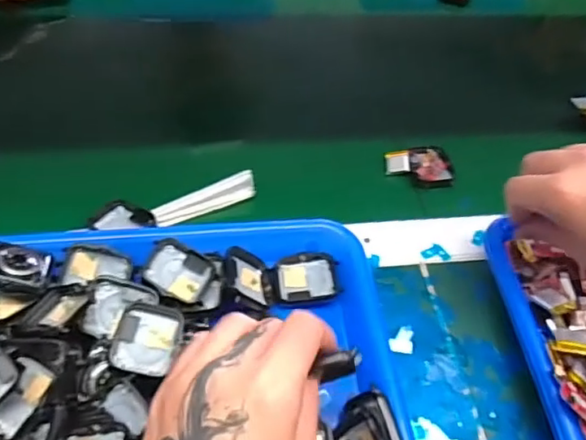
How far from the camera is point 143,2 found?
1.032 m

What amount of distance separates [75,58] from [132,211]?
74.3cm

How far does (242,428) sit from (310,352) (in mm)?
47

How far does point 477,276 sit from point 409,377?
103 mm

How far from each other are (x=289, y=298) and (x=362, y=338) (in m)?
0.058

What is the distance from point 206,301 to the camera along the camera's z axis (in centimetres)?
38.1

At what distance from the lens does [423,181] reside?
0.488 metres

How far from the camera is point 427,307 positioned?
415 millimetres

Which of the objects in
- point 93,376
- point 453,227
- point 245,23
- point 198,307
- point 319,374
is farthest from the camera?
point 245,23

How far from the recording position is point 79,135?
1.089m

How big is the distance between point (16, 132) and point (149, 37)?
1.049 ft

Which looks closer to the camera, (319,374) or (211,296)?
(319,374)

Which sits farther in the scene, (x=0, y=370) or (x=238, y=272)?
(x=238, y=272)

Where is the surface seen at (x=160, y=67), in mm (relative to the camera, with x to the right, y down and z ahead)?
(-249, -287, 1072)

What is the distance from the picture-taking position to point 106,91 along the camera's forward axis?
1.077 m

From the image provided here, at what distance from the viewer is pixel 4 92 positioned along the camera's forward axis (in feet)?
3.566

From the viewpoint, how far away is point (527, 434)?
0.367 m

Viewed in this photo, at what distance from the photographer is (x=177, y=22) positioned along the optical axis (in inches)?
41.26

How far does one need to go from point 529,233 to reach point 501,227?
2.8 cm

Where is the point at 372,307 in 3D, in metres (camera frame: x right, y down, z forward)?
(0.052, 0.056, 0.380)

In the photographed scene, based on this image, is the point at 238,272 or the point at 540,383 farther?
the point at 238,272

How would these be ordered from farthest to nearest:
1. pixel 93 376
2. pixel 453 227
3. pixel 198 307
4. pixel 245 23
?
1. pixel 245 23
2. pixel 453 227
3. pixel 198 307
4. pixel 93 376

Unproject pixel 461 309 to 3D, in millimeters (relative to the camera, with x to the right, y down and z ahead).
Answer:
(121, 64, 421)
